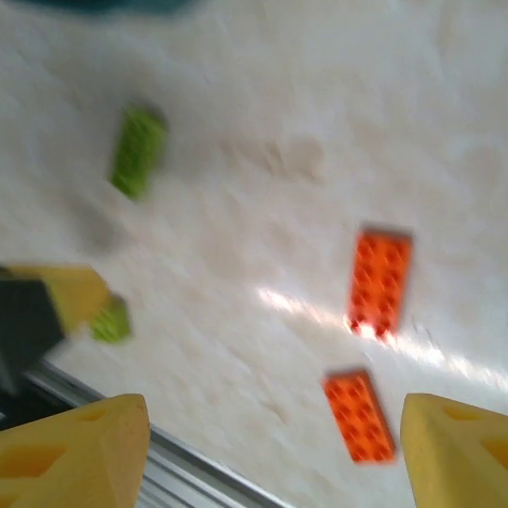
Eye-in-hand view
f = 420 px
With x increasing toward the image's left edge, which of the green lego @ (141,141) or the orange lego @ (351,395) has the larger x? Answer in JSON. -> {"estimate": "the green lego"}
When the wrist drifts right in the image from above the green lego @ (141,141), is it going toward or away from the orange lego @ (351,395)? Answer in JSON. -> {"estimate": "toward"}
